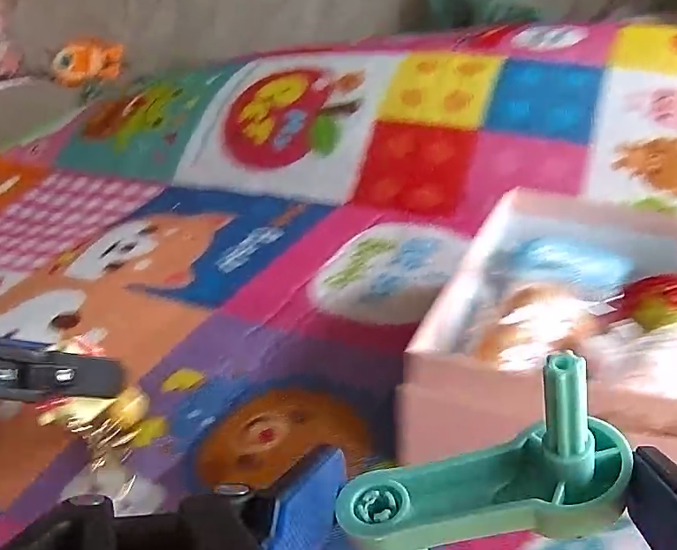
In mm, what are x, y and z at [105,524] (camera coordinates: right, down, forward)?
(-34, 34, 85)

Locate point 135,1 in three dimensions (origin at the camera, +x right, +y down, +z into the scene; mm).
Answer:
(-558, -702, 1569)

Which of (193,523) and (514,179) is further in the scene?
(514,179)

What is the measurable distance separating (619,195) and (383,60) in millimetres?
277

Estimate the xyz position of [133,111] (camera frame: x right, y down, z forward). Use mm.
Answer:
(-246, -189, 734)

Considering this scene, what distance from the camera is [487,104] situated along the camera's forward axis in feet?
1.86

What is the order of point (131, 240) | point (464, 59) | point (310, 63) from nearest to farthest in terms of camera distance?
point (131, 240)
point (464, 59)
point (310, 63)

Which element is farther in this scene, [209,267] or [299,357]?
[209,267]

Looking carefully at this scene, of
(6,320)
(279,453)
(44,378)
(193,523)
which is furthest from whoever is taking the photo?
(6,320)

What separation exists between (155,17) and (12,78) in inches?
25.19

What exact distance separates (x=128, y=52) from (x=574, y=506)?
173.5 centimetres

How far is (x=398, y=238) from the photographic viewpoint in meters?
0.51

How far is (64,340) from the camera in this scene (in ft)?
1.32

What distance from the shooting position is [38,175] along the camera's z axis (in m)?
0.73

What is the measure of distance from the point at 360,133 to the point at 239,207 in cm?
12.9

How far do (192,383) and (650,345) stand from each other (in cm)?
24.0

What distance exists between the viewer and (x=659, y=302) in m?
0.28

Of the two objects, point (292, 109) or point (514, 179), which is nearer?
point (514, 179)

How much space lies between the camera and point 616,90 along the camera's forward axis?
0.53 meters

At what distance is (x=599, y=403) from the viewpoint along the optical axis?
231mm

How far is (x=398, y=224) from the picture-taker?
20.97 inches

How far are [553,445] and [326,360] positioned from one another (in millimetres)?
263

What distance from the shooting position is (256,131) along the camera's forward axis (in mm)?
645
